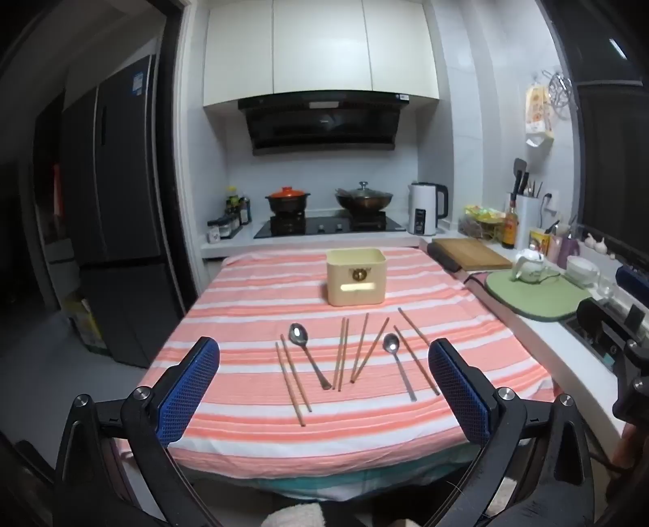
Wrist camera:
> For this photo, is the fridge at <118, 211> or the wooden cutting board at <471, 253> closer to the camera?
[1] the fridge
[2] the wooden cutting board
[2]
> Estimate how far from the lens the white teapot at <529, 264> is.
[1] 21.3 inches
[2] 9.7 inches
[1]
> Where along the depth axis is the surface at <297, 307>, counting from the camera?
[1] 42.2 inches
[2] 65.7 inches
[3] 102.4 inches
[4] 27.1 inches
[4]
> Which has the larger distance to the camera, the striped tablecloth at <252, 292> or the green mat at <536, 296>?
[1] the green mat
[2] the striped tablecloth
[2]
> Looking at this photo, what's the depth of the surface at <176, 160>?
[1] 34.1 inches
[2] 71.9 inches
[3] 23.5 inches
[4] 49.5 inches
[1]
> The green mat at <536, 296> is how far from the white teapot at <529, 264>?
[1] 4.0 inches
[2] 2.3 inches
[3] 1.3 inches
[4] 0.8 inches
[1]
